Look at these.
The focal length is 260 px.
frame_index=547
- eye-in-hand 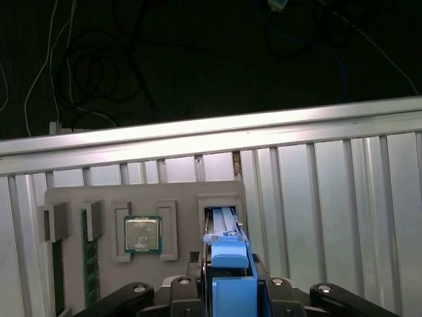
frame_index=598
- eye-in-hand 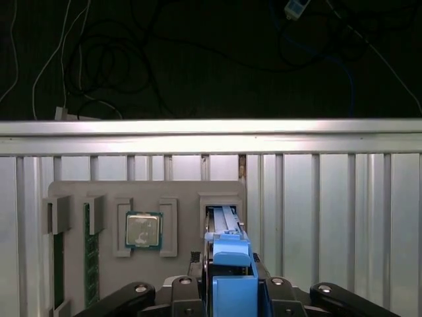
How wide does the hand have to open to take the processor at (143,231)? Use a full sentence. From the image, the width of the processor at (143,231) is estimated at 1.4 inches.
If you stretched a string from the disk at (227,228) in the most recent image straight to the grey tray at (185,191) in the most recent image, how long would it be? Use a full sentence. In the real scene, the disk at (227,228) in the most recent image and the grey tray at (185,191) in the most recent image are separated by 4.2 inches, point to point.
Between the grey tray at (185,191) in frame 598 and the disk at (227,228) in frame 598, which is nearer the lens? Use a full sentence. Between the disk at (227,228) in frame 598 and the grey tray at (185,191) in frame 598, the one more in the foreground is the disk.
